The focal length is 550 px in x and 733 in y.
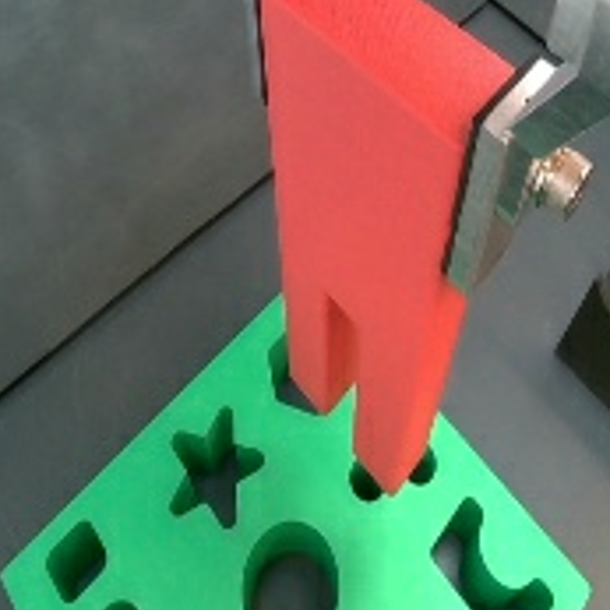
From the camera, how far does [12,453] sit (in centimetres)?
38.6

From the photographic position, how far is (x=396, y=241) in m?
0.14

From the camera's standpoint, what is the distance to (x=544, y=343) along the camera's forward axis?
0.42 metres

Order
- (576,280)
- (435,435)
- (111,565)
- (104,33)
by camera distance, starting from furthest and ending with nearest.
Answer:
(576,280) > (104,33) > (435,435) > (111,565)

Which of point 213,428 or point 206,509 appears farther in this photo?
point 213,428

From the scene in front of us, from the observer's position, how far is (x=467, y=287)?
132mm

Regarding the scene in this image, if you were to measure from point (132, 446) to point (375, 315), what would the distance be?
21.4cm

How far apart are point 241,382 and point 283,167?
0.20m

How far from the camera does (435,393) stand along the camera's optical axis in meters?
0.20

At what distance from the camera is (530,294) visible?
1.443ft

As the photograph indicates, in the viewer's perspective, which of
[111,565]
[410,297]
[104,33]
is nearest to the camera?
[410,297]

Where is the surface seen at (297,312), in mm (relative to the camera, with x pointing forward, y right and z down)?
(216, -2, 2)

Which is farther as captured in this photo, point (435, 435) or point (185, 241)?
point (185, 241)

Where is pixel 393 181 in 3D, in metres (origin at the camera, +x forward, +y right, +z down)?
(0.132, 0.021, -0.022)

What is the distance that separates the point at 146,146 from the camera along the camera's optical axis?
432mm

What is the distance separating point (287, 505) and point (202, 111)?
0.26m

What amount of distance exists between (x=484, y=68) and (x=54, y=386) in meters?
0.37

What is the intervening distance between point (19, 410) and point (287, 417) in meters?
0.20

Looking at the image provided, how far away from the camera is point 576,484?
0.37 metres

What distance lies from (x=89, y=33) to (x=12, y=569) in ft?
0.88

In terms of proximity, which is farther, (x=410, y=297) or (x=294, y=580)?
(x=294, y=580)

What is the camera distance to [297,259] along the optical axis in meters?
0.19

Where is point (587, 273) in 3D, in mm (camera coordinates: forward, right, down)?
(447, 236, -20)
